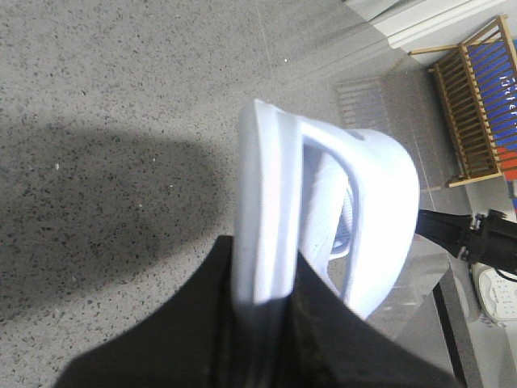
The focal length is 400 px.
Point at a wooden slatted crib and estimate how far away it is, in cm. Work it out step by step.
Location: (477, 97)
Edge pixels: (461, 43), (497, 175)
Size in pixels = sqrt((497 - 461)**2 + (175 - 43)**2) = 137 px
True size ~ 45.6 cm
Distance = focal length * true size / size in pixels = 400 * 45.6 / 137 = 133.1 cm
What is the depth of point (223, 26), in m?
0.454
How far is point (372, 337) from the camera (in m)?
0.068
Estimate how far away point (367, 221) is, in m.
0.140
